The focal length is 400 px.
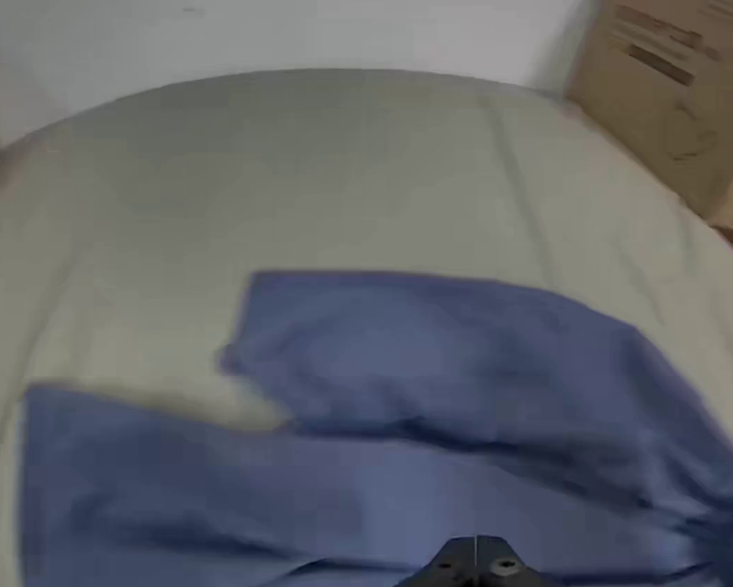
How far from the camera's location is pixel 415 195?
0.437m

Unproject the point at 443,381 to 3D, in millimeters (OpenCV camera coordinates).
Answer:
(52, 59, 262)

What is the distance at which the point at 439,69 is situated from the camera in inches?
34.92

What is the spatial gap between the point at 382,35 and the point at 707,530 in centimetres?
102.7

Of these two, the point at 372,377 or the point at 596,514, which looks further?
the point at 372,377

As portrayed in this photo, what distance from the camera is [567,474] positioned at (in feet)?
0.686

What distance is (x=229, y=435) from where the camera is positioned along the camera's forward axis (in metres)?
0.233

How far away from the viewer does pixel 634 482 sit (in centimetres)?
20.1

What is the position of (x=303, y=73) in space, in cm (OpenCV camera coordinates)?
(-16.3, -48.8, 81.8)

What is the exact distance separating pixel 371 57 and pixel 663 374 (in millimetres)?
895

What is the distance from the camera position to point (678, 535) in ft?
0.553

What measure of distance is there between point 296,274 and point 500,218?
0.226 m

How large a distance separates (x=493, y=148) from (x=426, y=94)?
25.6 centimetres

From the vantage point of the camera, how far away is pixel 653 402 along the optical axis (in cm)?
24.6

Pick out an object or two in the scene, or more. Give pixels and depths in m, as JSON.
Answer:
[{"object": "shirt", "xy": [381, 494], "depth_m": 0.206}]

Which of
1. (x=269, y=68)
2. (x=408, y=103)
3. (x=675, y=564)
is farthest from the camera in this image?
(x=269, y=68)

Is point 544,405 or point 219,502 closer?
point 219,502

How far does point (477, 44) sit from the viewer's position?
0.843m
